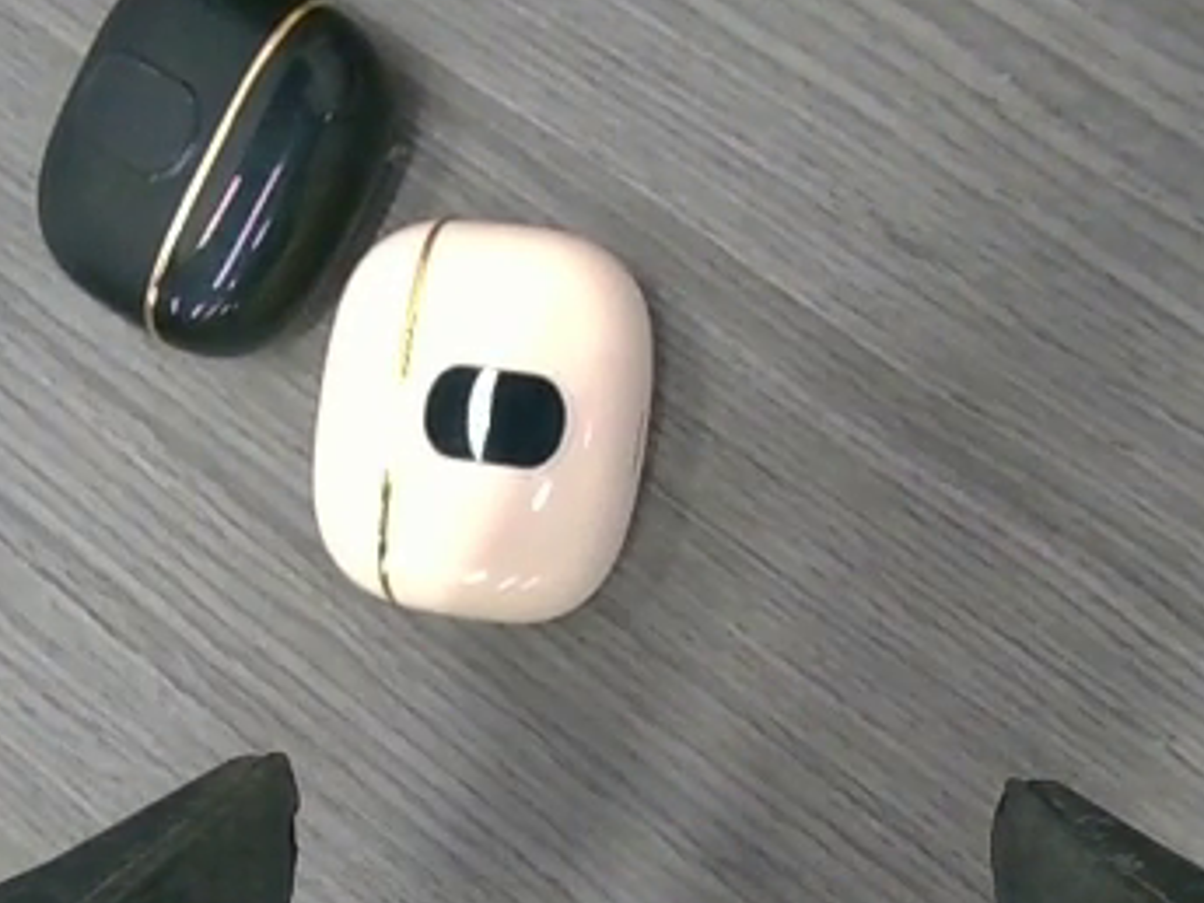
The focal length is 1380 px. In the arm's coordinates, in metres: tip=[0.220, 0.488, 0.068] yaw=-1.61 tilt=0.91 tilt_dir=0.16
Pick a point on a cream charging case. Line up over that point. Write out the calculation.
Cream charging case: at (484, 407)
Where the gripper would land: (724, 781)
Offset right in the picture ≈ -0.026 m
Offset up in the picture ≈ 0.048 m
Picture right, in the arm's axes = (cos(yaw), sin(yaw)) = (cos(-1.61), sin(-1.61)) = (-0.039, -0.999)
Picture up, in the arm's axes = (-sin(yaw), cos(yaw)) = (0.999, -0.039)
Move = offset right × picture right + offset up × picture up = -0.026 × (-0.039, -0.999) + 0.048 × (0.999, -0.039) = (0.049, 0.024) m
Target = tip + move = (0.220, 0.488) + (0.049, 0.024) = (0.269, 0.512) m
Length of the move = √(0.049² + 0.024²) = 0.055 m
Lined up before the move (within 0.02 m)? 0.055 ≥ 0.02, so no
